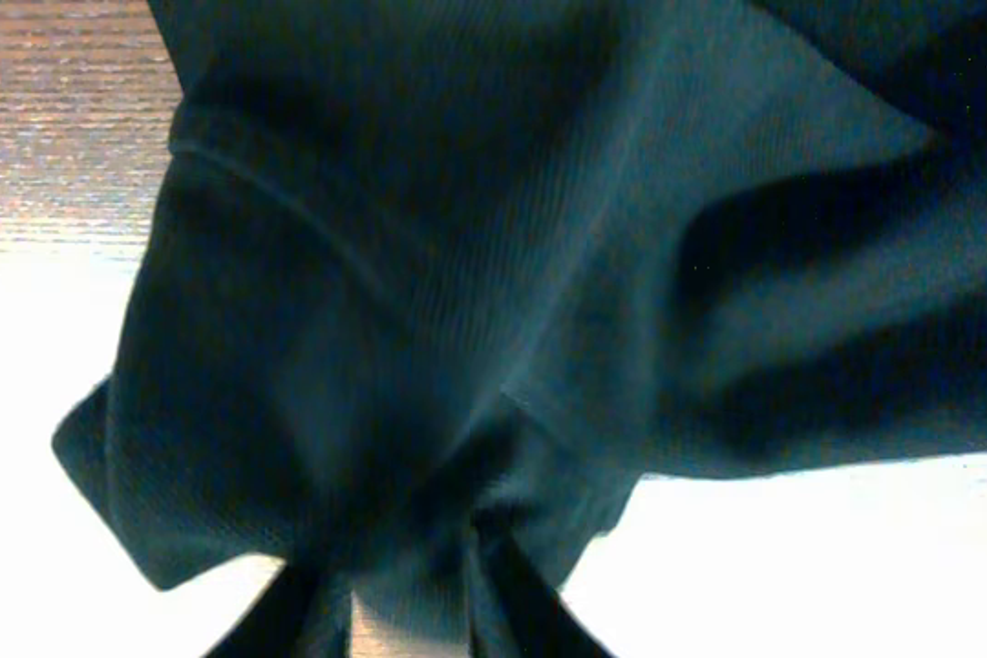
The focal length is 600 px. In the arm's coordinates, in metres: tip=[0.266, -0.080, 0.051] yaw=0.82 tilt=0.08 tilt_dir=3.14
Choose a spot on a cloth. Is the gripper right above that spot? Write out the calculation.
Cloth: at (404, 273)
Going straight down, the gripper lands at: (422, 367)
Gap right in the image ≈ -0.003 m
Gap up in the image ≈ 0.034 m
Image right, in the arm's axes = (cos(yaw), sin(yaw)) = (cos(0.82), sin(0.82)) = (0.682, 0.731)
Image up, in the arm's axes = (-sin(yaw), cos(yaw)) = (-0.731, 0.682)
Move = gap right × image right + gap up × image up = -0.003 × (0.682, 0.731) + 0.034 × (-0.731, 0.682) = (-0.027, 0.021) m
Goal = tip + move = (0.266, -0.080) + (-0.027, 0.021) = (0.239, -0.059) m
Length of the move = √((-0.027)² + 0.021²) = 0.034 m
Lined up (within 0.02 m)? 0.034 ≥ 0.02, so no
